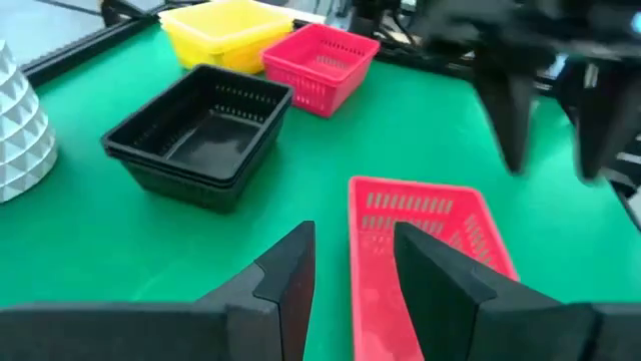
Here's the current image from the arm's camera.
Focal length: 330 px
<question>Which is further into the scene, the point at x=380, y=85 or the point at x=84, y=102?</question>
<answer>the point at x=380, y=85</answer>
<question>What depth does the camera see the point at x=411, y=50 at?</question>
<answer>58.6 centimetres</answer>
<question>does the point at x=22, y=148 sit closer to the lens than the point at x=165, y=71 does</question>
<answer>yes</answer>
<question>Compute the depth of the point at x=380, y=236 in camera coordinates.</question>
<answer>28.3 centimetres</answer>
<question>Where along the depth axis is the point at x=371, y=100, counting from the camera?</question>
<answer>47.5 centimetres</answer>
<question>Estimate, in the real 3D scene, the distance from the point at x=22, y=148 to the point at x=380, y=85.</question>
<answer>43.7 centimetres</answer>
